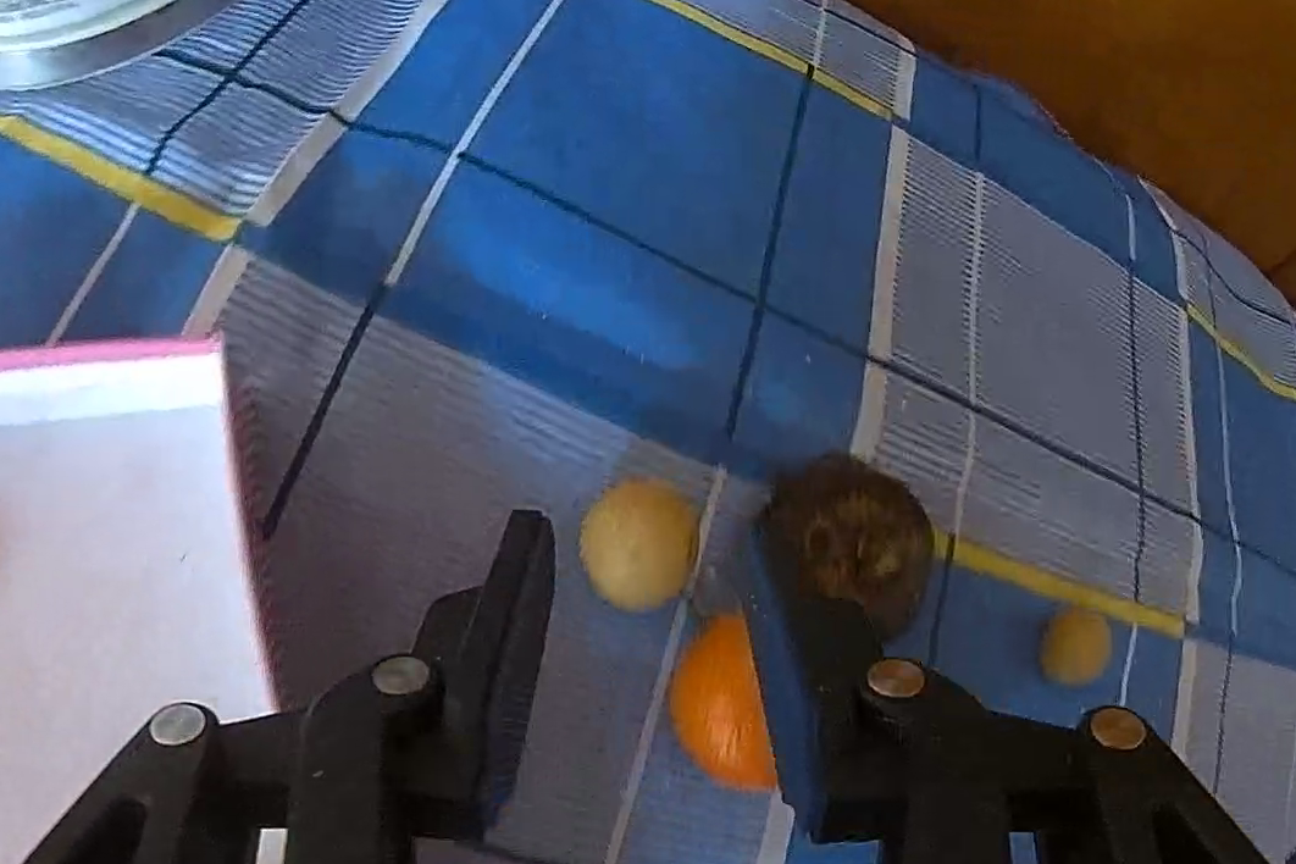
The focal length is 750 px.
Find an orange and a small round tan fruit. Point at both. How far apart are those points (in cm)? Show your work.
Orange: at (713, 688), depth: about 13.6 cm
Small round tan fruit: at (638, 533), depth: about 15.3 cm
Offset across the image: about 3.2 cm
Depth offset = 15.3 - 13.6 = 1.7 cm
Total distance = sqrt(offset across the image^2 + depth offset^2) = sqrt(3.2^2 + 1.7^2) = 3.6 cm
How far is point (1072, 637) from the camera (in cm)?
18.7
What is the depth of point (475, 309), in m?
0.181
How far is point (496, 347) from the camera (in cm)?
17.9
